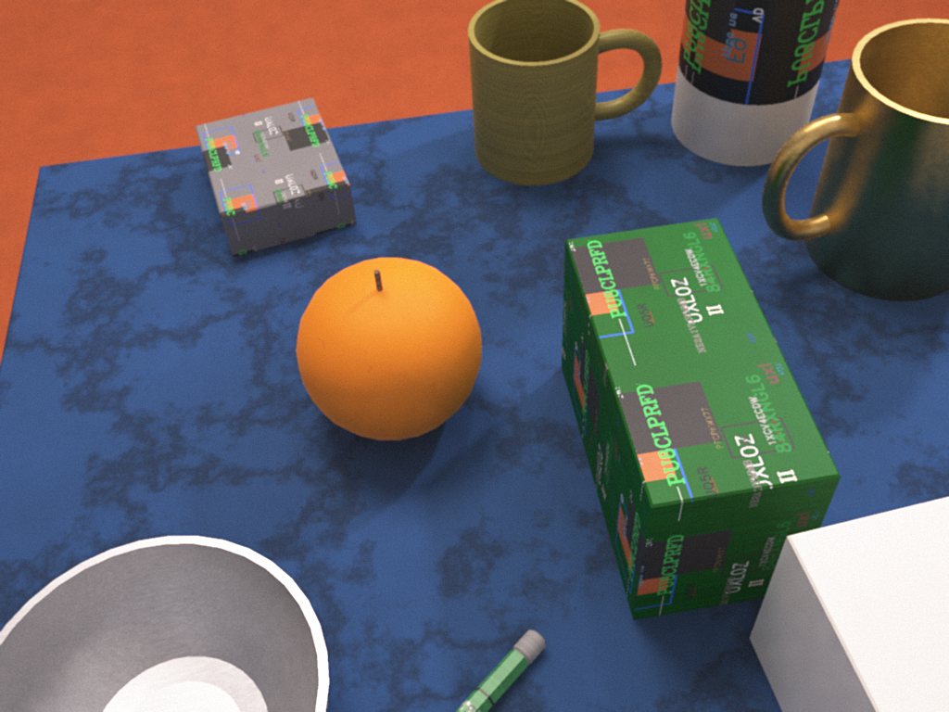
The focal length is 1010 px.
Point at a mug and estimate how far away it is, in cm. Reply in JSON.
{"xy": [545, 97], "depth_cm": 51.1}
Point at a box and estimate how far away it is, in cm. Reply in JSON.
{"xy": [275, 176], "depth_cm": 52.6}
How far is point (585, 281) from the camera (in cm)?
39.1
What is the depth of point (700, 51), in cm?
52.2
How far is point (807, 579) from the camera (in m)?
0.313
